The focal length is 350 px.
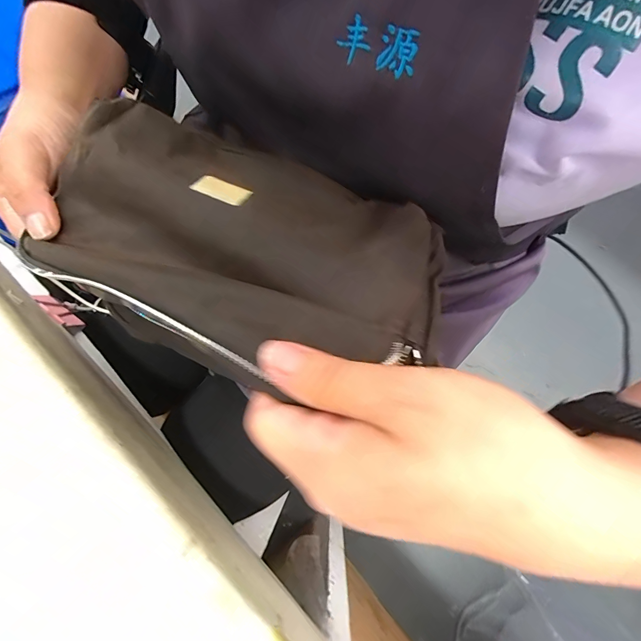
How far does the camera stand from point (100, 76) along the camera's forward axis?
0.861 feet

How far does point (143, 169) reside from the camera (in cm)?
19.8

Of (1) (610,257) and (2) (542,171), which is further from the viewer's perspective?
(1) (610,257)

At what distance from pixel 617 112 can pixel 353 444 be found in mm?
146

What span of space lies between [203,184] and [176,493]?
19.5 cm

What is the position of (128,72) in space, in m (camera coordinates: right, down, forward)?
(-0.161, -0.207, 0.291)

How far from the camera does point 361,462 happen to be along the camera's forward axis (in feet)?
0.36

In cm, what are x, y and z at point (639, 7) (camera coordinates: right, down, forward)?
(10.0, -9.8, 10.9)

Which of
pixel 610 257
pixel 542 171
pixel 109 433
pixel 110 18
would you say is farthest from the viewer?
pixel 610 257

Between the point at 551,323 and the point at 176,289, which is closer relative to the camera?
the point at 176,289

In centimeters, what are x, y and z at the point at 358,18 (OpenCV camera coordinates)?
(1.6, -12.5, 14.5)

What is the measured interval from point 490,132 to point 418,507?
143mm

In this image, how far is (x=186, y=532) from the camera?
214 millimetres

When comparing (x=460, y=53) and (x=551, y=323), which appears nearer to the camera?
(x=460, y=53)

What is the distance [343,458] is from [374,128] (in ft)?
0.49

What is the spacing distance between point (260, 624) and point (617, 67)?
0.30 metres

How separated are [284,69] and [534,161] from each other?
0.13 metres

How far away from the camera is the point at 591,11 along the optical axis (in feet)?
0.37

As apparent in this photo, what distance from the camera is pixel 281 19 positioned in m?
0.16

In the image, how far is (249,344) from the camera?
0.509ft

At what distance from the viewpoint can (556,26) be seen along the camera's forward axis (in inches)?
4.69

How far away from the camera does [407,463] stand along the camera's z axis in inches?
4.12

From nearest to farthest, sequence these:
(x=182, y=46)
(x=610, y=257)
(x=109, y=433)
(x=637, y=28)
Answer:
(x=637, y=28), (x=182, y=46), (x=109, y=433), (x=610, y=257)
